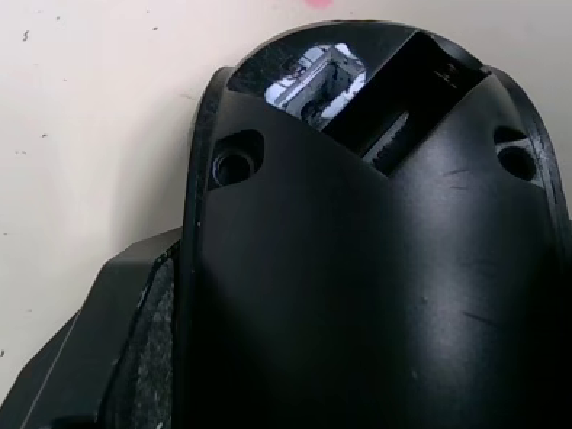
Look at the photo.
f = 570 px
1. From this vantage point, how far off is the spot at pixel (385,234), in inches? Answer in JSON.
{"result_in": 3.1}
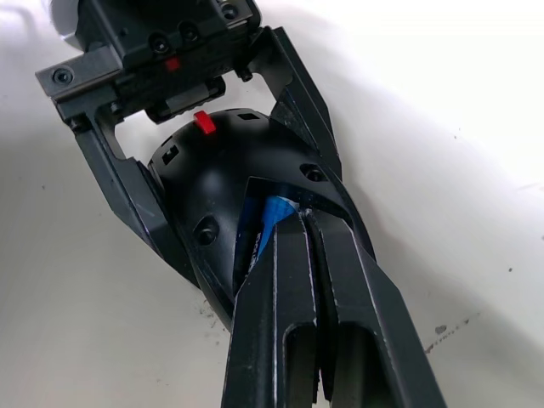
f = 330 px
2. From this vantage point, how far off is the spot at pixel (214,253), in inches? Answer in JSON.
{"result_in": 4.0}
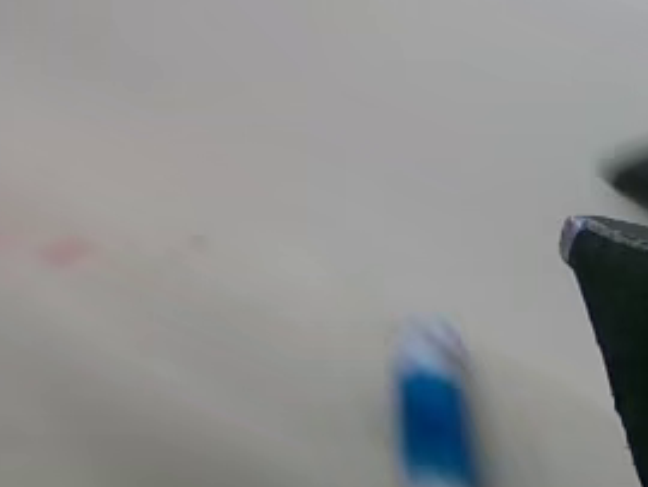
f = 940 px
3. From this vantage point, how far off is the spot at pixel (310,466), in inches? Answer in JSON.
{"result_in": 7.0}
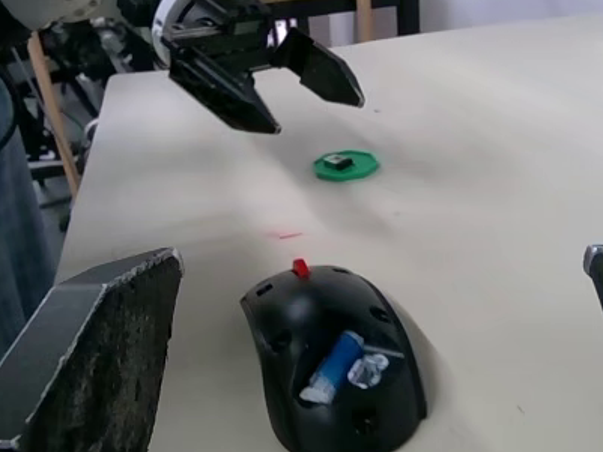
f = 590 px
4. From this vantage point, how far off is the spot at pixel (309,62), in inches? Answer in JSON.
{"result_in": 14.9}
